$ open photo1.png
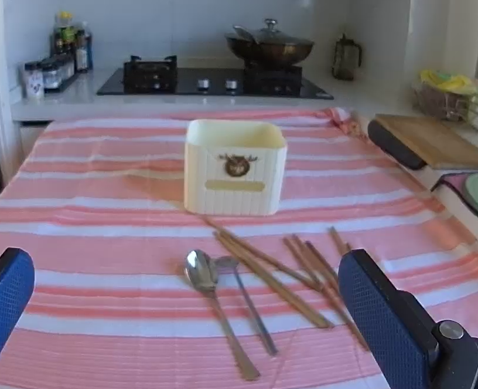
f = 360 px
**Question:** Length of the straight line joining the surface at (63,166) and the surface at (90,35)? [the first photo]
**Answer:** Approximately 88.3 centimetres.

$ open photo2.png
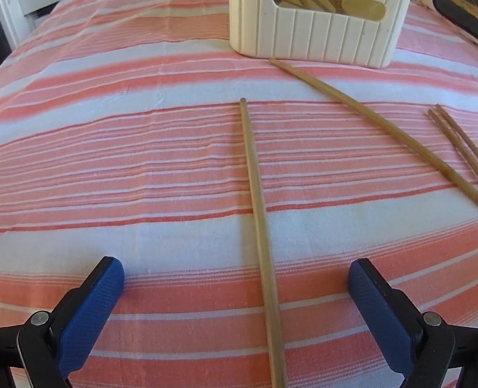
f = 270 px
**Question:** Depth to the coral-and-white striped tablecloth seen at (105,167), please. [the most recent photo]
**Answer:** Approximately 14.2 centimetres.

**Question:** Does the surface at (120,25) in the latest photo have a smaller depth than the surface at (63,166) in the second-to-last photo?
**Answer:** Yes.

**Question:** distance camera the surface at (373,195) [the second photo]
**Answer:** Approximately 13.3 centimetres.

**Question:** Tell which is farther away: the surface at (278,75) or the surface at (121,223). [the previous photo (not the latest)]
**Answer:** The surface at (278,75).

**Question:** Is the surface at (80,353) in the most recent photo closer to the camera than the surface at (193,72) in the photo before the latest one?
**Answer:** Yes.

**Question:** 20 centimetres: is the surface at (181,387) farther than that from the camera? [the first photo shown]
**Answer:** Yes.

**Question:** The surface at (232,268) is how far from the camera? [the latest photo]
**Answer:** Approximately 11.2 centimetres.

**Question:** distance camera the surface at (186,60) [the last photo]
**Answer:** Approximately 20.3 centimetres.

